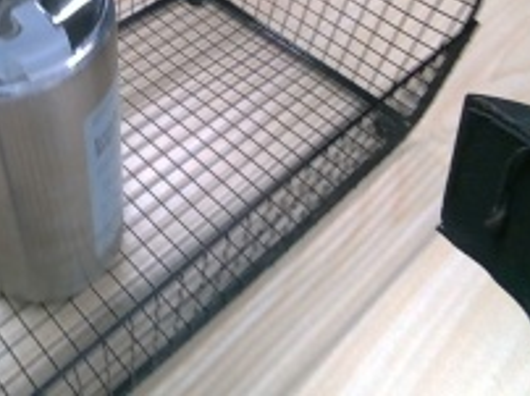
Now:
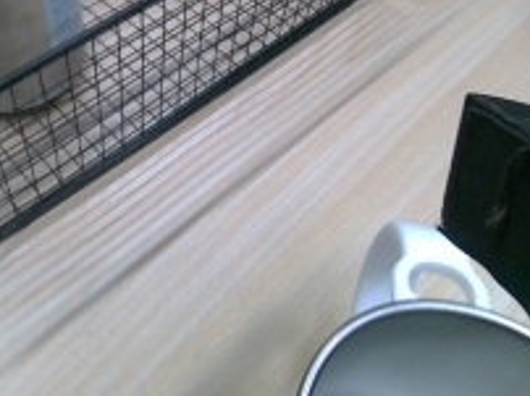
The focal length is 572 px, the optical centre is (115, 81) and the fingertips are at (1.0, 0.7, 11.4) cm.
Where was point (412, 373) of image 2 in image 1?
out of view
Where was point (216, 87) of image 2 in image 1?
[259, 263]
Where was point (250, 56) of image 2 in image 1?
[293, 222]
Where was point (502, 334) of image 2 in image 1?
out of view
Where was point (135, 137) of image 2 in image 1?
[180, 329]
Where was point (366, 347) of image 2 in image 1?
out of view
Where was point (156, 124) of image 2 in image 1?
[201, 311]
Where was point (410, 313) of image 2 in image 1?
out of view
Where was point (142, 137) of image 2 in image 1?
[188, 328]
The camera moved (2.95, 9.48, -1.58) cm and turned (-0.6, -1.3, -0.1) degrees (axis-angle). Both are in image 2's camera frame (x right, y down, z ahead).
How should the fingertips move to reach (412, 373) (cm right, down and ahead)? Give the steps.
In image 1: out of view, so can't triangulate
Estimated depth ≈ 15.9 cm
Right of the camera = (x - centre x) × depth / focal length = (412 - 115) × 15.9 / 572 = 8.3 cm
Down from the camera = (y - centre y) × depth / focal length = (373 - 81) × 15.9 / 572 = 8.1 cm
From the fingertips = (right, down, depth) - fingertips = (8.3, 8.1, 15.9) - (1.0, 0.7, 11.4) = (7.3, 7.4, 4.5) cm
Between the fingers? no
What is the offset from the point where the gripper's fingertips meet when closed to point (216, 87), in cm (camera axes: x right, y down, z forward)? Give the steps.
In image 1: (259, 263)
Lens distortion: small
With the camera's turn undone = (259, 263) rotated by (0.6, 1.3, 0.1) degrees = (272, 258)
Disparity in y = 258 - 87 = 171 px
Pixels from centre = 258 - 81 = 177 px
Depth = (focal length × move down - pixels from centre × move ahead) / disparity = (572 × 9.48 - 177 × (-1.58)) / 171 = (5422.56 - (-279.66)) / 171 = 5702.22 / 171 = 33.3 cm
Right of the camera = (x - centre x) × depth / focal length = (216 - 115) × 33.3 / 572 = 5.9 cm
Down from the camera = (y - centre y) × depth / focal length = (87 - 81) × 33.3 / 572 = 0.3 cm
From the fingertips = (right, down, depth) - fingertips = (5.9, 0.3, 33.3) - (1.0, 0.7, 11.4) = (4.9, -0.4, 21.9) cm
Between the fingers? no
